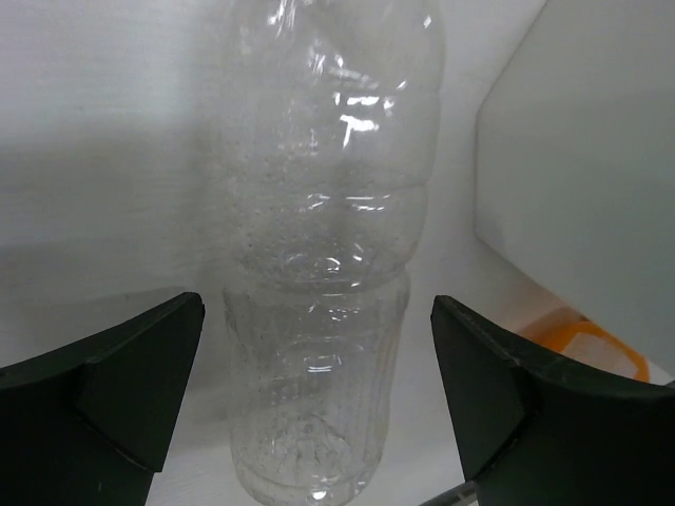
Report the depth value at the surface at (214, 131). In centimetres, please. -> 14.1
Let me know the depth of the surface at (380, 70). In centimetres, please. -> 15.8
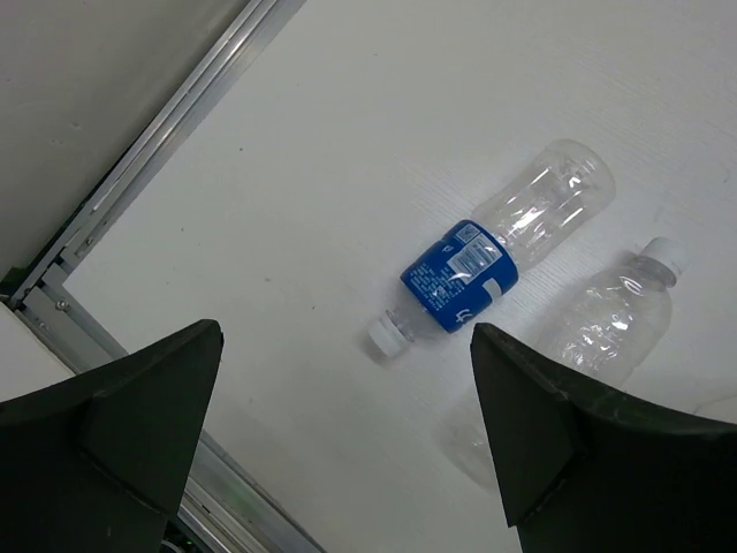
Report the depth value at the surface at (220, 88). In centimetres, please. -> 44.0
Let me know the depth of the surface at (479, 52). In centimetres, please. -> 40.2
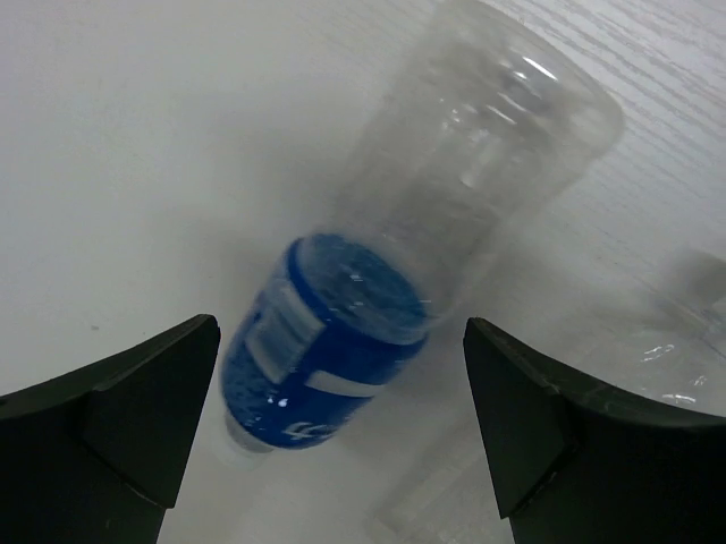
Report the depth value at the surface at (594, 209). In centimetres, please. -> 17.0
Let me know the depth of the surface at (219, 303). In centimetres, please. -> 23.5
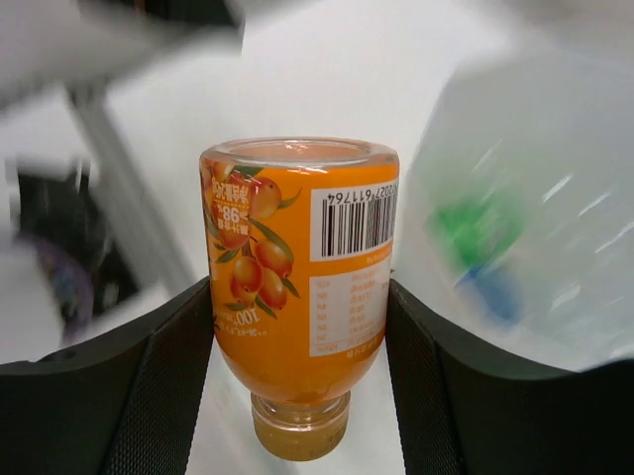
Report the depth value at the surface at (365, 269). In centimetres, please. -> 11.3
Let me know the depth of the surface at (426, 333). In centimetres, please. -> 9.5
